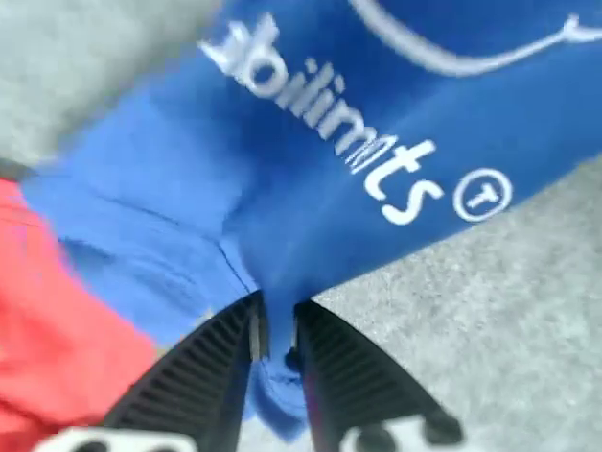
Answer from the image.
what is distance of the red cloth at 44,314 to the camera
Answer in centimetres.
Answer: 19.4
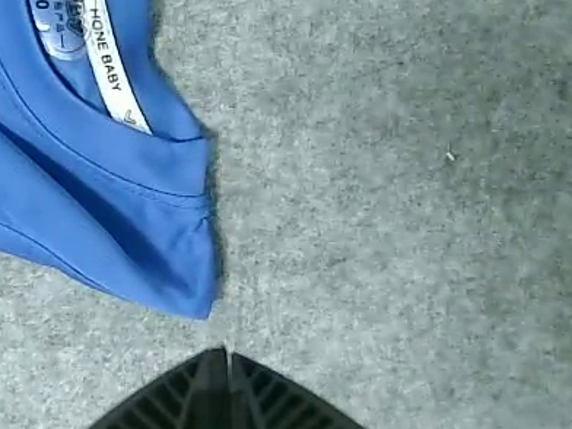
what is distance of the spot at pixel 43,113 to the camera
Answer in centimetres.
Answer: 22.8
